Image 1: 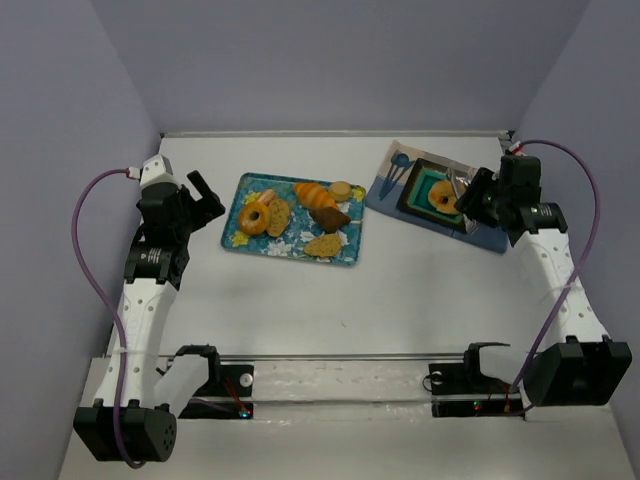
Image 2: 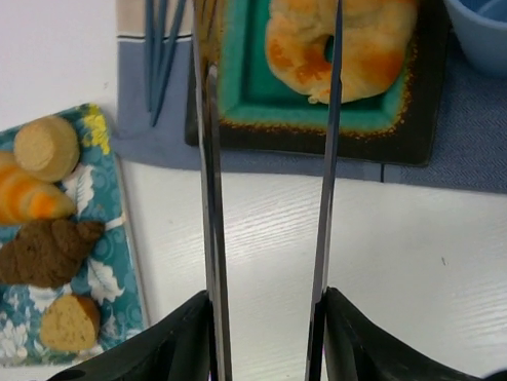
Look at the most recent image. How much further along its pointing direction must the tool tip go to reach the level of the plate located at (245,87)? roughly 9.2 in
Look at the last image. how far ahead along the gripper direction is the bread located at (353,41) roughly 8.2 in
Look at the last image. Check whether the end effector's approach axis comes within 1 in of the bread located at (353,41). nope
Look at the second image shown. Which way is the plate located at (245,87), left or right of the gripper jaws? left
